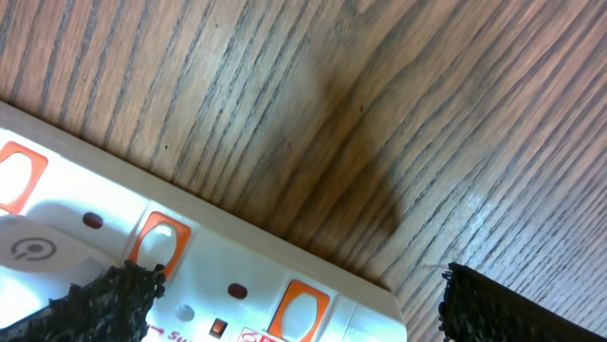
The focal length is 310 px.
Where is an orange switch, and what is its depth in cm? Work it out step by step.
Position in the image: (304, 303)
Opposite edges: (280, 305), (319, 323)
Span in the image = sqrt((319 - 280)^2 + (323 - 305)^2) = 43 px
True span ≈ 1.5 cm
Depth = focal length * true span / span in the image = 310 * 1.5 / 43 = 10.8 cm
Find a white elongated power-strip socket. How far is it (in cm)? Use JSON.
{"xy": [253, 291], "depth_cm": 10.5}
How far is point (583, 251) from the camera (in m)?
0.118
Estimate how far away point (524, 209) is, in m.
0.115
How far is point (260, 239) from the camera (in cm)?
11.6
